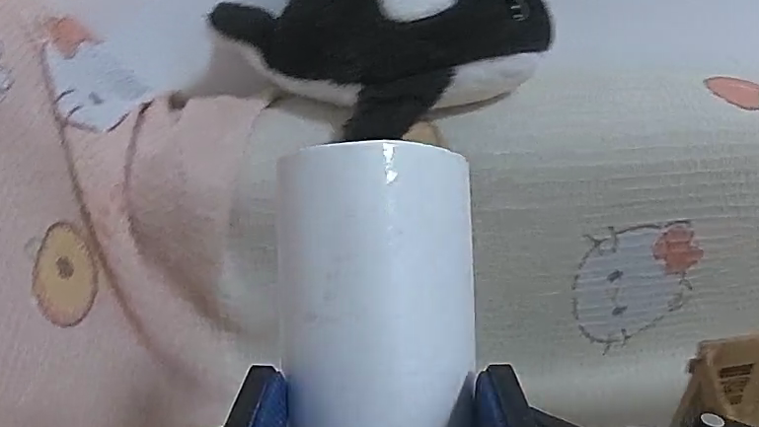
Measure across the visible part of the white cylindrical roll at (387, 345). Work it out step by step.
Actual size ~ 4.1 cm
Edges: (281, 348), (475, 343)
Size in the image = sqrt((475 - 281)**2 + (348 - 343)**2) = 194 px
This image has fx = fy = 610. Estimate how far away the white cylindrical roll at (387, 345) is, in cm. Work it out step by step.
Distance from the camera = focal length * actual size / size in the image = 610 * 4.1 / 194 = 12.9 cm
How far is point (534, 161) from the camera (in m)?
0.393
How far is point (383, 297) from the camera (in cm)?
11.8
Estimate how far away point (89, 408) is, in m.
0.384
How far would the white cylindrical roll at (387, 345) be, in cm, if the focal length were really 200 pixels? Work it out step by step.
Distance from the camera = focal length * actual size / size in the image = 200 * 4.1 / 194 = 4.2 cm
